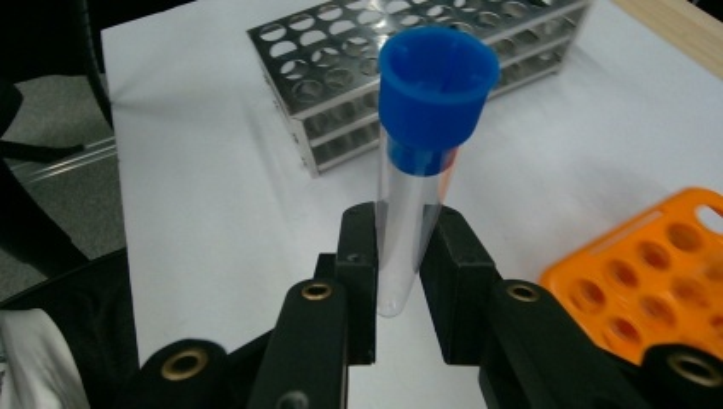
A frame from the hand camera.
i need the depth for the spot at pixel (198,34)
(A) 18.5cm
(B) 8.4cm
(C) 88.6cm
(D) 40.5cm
(D) 40.5cm
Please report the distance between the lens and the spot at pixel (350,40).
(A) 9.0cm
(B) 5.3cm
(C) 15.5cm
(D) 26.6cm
(D) 26.6cm
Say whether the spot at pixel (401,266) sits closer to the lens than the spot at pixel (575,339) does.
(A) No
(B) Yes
(A) No
